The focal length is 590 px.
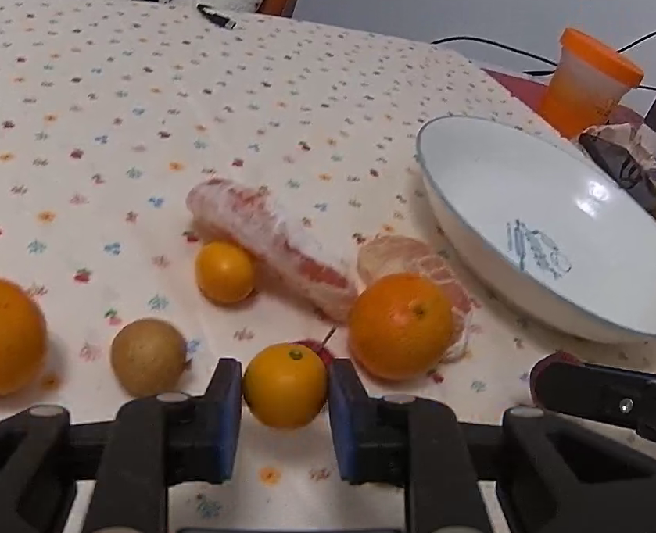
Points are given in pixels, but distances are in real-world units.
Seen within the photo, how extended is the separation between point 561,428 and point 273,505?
111 mm

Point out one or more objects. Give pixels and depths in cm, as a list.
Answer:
- orange cup (592, 89): 54.7 cm
- brown round fruit (148, 356): 17.7 cm
- long peeled segment (271, 253): 22.4 cm

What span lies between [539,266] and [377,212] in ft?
0.345

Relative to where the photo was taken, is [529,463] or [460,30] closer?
[529,463]

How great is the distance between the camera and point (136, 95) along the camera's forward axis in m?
0.335

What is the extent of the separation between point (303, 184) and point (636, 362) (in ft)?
0.735

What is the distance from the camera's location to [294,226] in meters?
0.225

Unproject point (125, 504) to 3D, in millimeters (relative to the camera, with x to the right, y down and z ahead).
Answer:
(-26, 32, 68)

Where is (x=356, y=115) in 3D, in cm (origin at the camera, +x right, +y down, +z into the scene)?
(2.1, -11.1, 41.8)

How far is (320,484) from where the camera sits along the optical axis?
0.187 m

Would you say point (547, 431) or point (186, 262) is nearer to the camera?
point (547, 431)

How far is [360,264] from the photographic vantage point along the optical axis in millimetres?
279

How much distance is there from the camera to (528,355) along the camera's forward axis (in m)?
0.278

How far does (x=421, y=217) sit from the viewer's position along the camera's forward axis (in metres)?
0.341

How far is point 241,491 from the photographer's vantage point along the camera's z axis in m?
0.176

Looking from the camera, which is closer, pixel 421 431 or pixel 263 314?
pixel 421 431

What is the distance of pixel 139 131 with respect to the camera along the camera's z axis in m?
0.307

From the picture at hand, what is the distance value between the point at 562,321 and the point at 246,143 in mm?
202
